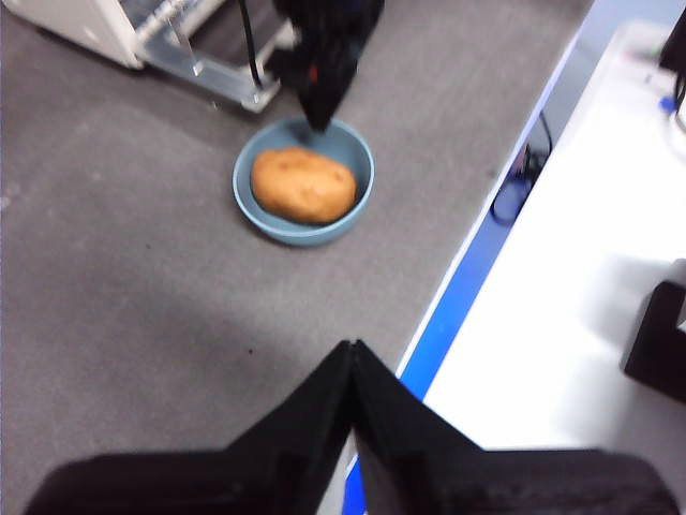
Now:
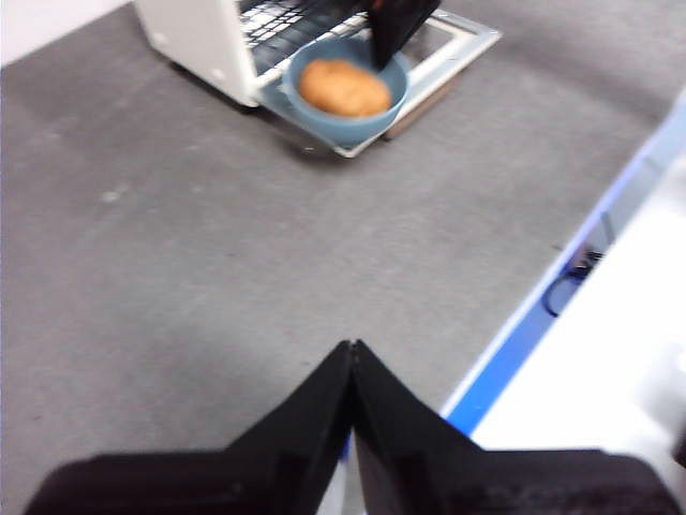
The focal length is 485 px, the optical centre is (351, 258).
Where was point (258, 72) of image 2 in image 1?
[136, 23]
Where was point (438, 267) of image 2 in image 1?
[373, 219]
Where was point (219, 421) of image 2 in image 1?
[170, 428]
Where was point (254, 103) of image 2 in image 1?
[141, 63]
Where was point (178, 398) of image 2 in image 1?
[123, 413]
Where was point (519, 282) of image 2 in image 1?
[458, 220]
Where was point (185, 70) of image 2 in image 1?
[56, 35]
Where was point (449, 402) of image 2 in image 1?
[403, 361]
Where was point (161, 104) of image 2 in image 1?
[36, 82]
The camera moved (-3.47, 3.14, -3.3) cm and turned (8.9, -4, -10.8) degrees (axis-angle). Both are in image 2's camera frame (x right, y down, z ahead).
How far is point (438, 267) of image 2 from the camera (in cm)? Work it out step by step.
Match in image 1: (373, 219)
Lens distortion: small
Without the rotation = (373, 219) rotated by (-8.9, 4, 10.8) degrees = (407, 302)
Disparity in y = 302 - 267 = 35 px
Pixels from centre = 302 - 258 = 44 px
Depth = (focal length * move down - pixels from centre * move ahead) / disparity = (485 * 3.14 - 44 * (-3.3)) / 35 = (1522.9 - (-145.2)) / 35 = 1668.1 / 35 = 47.7 cm
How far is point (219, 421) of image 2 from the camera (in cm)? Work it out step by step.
Match in image 1: (170, 428)
Lens distortion: small
Without the rotation = (170, 428) rotated by (-8.9, 4, 10.8) degrees = (161, 475)
Disparity in x = 161 - 219 = -58 px
Pixels from centre = 161 - 351 = -190 px
Depth = (focal length * move right - pixels from centre * move ahead) / disparity = (485 * (-3.47) - (-190) * (-3.3)) / (-58) = (-1682.95 - 627) / (-58) = -2309.95 / (-58) = 39.8 cm
